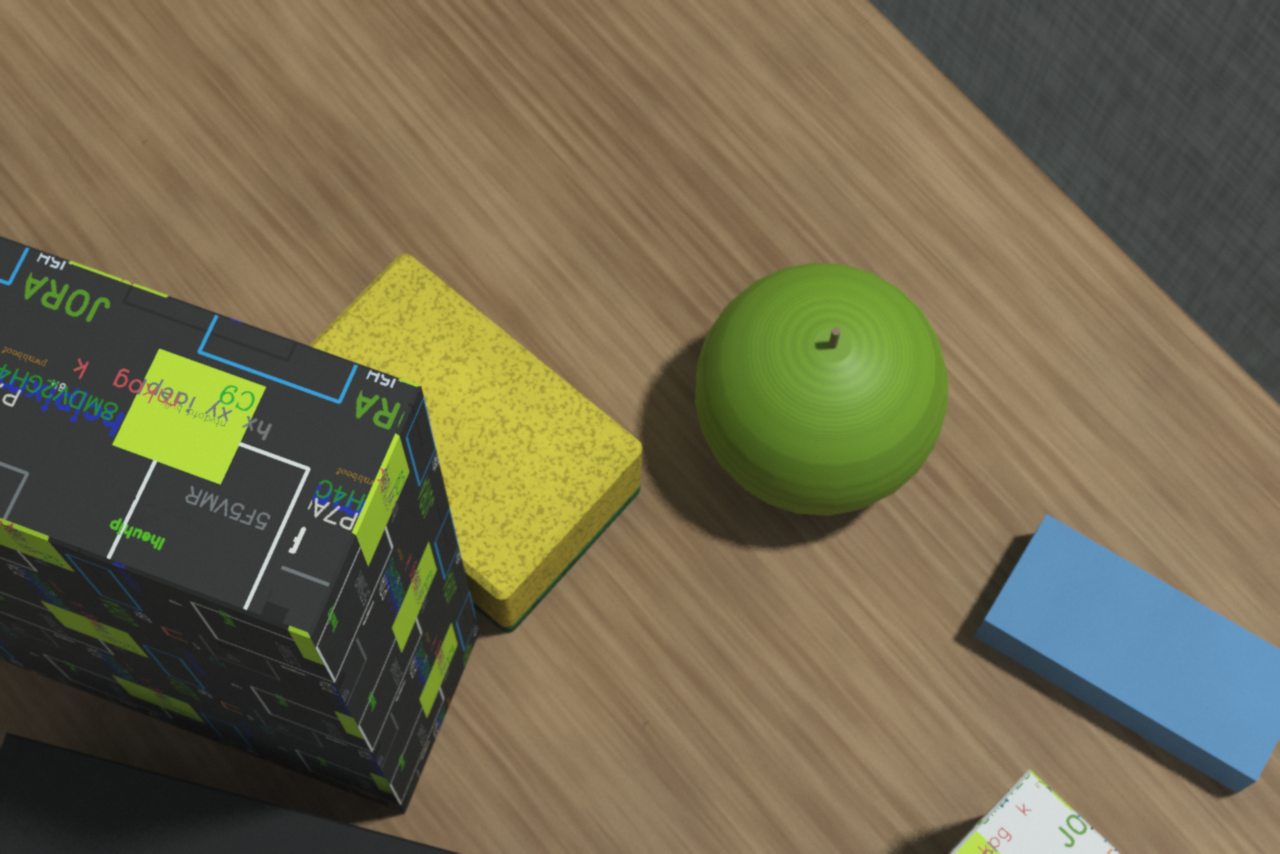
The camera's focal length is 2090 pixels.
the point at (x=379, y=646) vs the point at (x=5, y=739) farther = the point at (x=5, y=739)
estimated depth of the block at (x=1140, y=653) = 62 cm
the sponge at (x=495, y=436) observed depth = 61 cm
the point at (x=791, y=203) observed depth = 69 cm
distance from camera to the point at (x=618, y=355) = 67 cm
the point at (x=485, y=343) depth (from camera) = 62 cm
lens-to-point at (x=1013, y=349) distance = 67 cm
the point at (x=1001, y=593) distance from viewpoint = 62 cm
